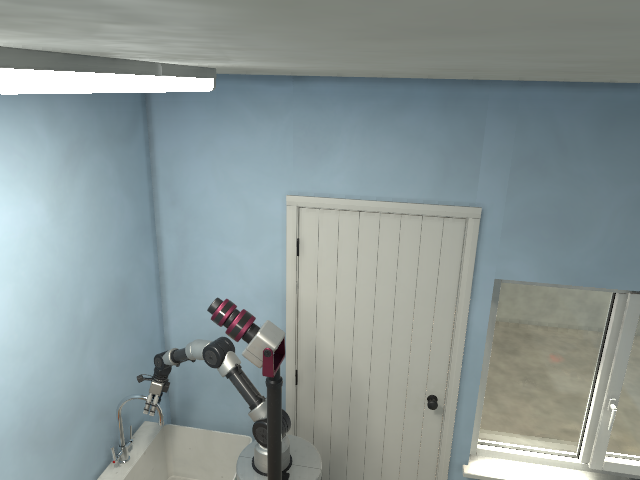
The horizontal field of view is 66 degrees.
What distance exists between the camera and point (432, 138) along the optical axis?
2.15 m

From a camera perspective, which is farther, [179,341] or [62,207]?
[179,341]

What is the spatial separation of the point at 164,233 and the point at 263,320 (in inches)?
26.98

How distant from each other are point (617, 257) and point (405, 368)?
1.11m

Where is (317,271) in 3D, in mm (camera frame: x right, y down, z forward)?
(-12, 157, 2436)

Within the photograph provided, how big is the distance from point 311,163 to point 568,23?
6.505 ft

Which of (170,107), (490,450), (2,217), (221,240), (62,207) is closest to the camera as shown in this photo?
(2,217)

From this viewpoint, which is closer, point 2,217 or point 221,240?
point 2,217

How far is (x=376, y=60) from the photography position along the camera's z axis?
2.646ft

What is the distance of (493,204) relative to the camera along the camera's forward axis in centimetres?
218.1

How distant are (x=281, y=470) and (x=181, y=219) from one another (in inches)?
51.59

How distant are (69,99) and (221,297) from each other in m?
1.20

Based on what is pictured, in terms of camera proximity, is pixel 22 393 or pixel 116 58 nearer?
pixel 116 58

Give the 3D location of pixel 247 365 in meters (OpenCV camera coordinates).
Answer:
(-0.397, 0.687, 2.672)

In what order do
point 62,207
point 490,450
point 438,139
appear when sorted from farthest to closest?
point 490,450, point 438,139, point 62,207

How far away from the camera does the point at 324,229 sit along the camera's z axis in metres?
2.36

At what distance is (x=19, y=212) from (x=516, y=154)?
1.93 m

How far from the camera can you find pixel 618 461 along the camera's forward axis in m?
2.52

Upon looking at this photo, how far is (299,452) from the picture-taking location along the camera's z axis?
2.00 m

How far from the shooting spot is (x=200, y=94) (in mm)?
2280

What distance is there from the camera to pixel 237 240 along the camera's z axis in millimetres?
2463

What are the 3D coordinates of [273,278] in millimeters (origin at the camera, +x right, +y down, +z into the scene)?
(-237, 196, 2489)

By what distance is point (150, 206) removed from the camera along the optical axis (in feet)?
8.07
